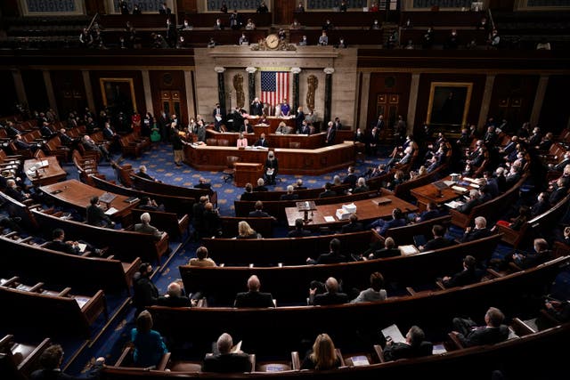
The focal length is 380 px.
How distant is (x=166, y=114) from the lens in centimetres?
1598

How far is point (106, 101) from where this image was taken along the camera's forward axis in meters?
17.1

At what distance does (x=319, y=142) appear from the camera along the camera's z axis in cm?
1333

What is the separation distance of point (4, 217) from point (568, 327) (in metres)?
8.46

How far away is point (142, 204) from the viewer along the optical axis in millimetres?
7500

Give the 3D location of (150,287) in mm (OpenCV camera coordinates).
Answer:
(-1635, 1187, 4547)

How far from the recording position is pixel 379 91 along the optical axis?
15195 millimetres

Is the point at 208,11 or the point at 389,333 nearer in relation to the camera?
the point at 389,333

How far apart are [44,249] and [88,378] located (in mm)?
2673

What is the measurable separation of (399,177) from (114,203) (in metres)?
6.22

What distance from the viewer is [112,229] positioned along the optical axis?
672cm

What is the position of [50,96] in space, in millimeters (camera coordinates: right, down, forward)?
(-10821, -4312, 17297)

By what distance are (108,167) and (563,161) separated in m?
13.1

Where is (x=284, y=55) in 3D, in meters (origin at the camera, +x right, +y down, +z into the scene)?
(-0.02, -5.33, 14.87)

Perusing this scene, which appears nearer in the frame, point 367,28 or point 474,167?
point 474,167

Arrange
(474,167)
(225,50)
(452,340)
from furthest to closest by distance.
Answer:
(225,50) > (474,167) > (452,340)

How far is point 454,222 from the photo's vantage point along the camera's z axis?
7590mm

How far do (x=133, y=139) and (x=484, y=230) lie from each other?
1233 centimetres

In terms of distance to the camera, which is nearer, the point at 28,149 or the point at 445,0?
the point at 28,149

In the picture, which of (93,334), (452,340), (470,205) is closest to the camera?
(452,340)

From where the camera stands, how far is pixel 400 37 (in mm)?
15383

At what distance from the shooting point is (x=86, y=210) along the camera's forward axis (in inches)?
271

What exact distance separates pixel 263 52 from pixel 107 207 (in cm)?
984
